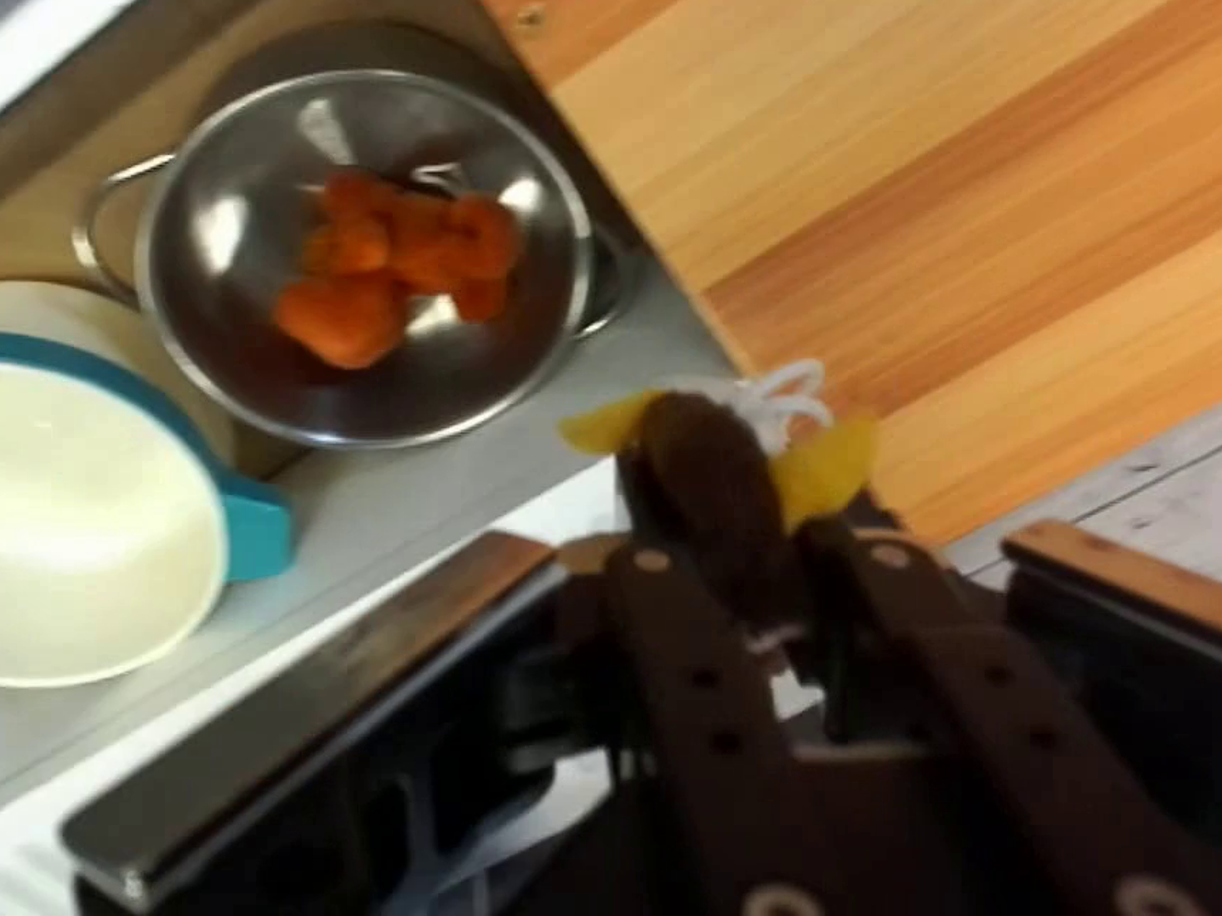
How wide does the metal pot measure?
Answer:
4.8 inches.
